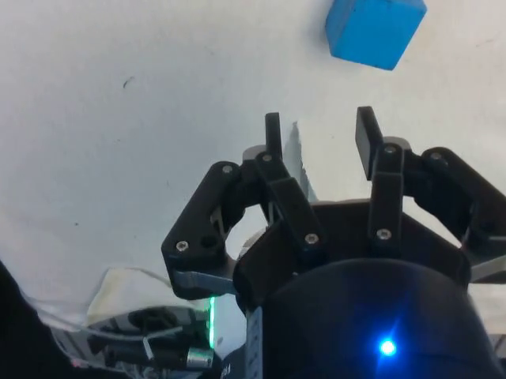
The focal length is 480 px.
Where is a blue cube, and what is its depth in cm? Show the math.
Location: (373, 31)
Opposite edges: (326, 35), (413, 35)
Span in the image = 413 − 326 = 87 px
Real span ≈ 6.3 cm
Distance from the camera = focal length × real span ÷ span in the image = 480 × 6.3 ÷ 87 = 34.8 cm
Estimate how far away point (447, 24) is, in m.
0.38
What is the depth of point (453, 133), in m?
0.46
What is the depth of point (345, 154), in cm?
47.9
